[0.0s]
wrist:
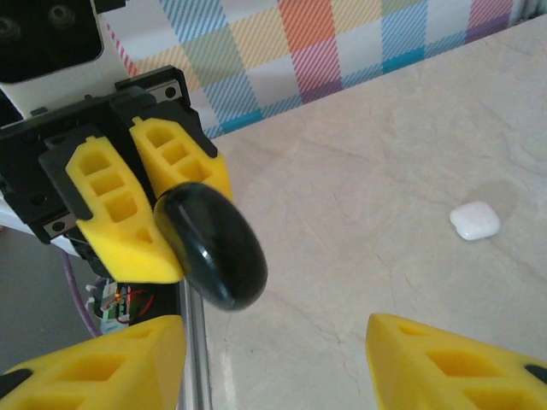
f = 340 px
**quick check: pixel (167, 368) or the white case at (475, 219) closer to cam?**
Pixel (167, 368)

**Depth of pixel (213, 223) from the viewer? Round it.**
Approximately 10 cm

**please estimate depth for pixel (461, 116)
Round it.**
Approximately 50 cm

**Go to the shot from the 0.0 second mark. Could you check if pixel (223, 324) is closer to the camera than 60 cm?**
Yes

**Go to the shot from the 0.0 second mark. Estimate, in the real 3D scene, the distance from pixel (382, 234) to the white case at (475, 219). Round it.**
Approximately 10 cm

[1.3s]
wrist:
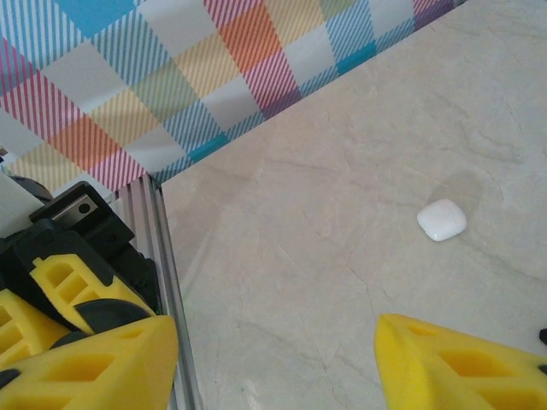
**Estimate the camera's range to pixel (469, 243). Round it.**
Approximately 37 cm

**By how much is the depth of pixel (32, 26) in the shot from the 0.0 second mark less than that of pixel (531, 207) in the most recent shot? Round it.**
24 cm

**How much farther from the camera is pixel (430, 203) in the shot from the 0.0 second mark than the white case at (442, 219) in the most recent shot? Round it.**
6 cm

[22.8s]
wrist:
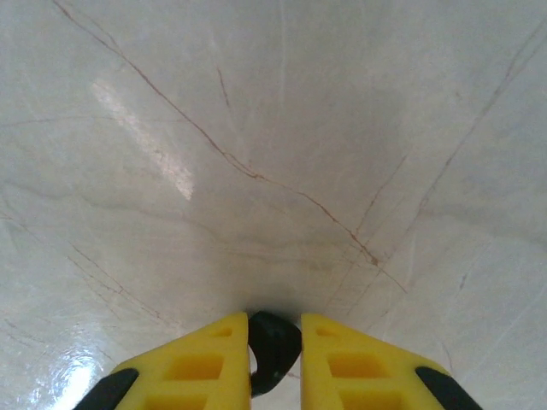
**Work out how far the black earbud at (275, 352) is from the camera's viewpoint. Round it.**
Approximately 9 cm

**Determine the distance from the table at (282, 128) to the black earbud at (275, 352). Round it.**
Approximately 6 cm

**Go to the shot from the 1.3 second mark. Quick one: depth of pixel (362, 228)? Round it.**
Approximately 43 cm

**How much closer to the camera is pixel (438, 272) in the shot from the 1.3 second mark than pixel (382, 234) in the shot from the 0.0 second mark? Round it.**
6 cm

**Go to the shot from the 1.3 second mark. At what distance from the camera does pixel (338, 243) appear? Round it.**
Approximately 43 cm

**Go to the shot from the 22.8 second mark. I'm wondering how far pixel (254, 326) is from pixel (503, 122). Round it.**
Approximately 7 cm

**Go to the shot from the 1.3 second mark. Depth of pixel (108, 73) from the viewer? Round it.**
Approximately 53 cm

